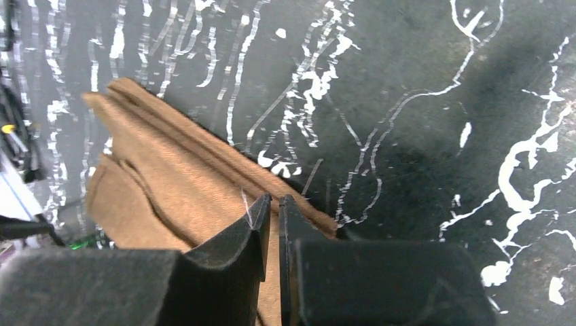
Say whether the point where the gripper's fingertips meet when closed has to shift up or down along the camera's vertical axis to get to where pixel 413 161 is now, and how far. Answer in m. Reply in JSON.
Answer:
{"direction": "up", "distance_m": 0.020}

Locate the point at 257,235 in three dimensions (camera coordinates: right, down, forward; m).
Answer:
(-0.011, 0.025, 0.104)

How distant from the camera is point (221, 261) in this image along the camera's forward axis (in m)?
0.069

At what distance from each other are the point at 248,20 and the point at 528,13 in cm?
12.8

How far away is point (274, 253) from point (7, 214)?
0.740m

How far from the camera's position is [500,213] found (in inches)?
4.64

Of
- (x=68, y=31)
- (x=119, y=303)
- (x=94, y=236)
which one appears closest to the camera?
(x=119, y=303)

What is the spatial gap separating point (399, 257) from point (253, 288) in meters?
0.074

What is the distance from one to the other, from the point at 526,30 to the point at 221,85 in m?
0.153

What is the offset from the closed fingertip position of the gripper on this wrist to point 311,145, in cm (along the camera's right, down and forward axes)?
(2.0, -2.9, 1.2)

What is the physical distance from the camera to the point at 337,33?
139 millimetres

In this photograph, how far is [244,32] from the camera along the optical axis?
0.555 ft

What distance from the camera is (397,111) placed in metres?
0.132

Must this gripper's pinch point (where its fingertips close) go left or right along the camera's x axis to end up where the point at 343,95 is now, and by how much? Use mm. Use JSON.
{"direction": "right", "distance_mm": 35}

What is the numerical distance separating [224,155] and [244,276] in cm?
13.1

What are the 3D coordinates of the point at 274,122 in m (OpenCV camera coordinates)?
(-0.008, -0.025, 0.172)

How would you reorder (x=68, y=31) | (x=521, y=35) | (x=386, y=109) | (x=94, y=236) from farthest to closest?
(x=94, y=236), (x=68, y=31), (x=386, y=109), (x=521, y=35)

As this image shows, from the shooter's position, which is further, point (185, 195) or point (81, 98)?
point (81, 98)

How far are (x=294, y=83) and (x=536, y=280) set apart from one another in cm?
13.8

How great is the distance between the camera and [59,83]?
32.9cm

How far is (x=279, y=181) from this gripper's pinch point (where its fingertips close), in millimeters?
29

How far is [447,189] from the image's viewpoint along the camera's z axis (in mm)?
127

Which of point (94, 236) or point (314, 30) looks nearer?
point (314, 30)

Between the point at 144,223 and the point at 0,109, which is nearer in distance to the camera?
the point at 144,223

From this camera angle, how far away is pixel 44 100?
14.42 inches

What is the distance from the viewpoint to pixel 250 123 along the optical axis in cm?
18.2

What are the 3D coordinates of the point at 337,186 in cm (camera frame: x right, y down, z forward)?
(2.6, 1.1, 15.8)
